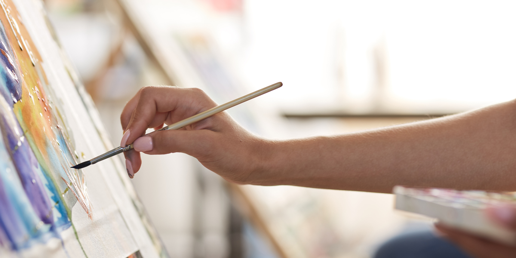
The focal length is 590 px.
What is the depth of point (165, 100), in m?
0.519
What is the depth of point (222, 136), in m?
0.514
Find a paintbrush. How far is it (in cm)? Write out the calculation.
Position in the image: (184, 122)
Edge pixels: (71, 167), (282, 83)
Size in pixels = sqrt((282 - 71)^2 + (167 - 83)^2) = 227 px
Actual size: about 19.3 cm
Depth = focal length * actual size / size in pixels = 590 * 19.3 / 227 = 50.2 cm
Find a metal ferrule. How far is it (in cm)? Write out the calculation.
Position in the image: (111, 154)
Edge pixels: (90, 161), (132, 145)
Size in pixels = sqrt((132 - 90)^2 + (161 - 145)^2) = 45 px
Actual size: about 3.7 cm
Depth = focal length * actual size / size in pixels = 590 * 3.7 / 45 = 48.5 cm
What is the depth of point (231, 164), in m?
0.525
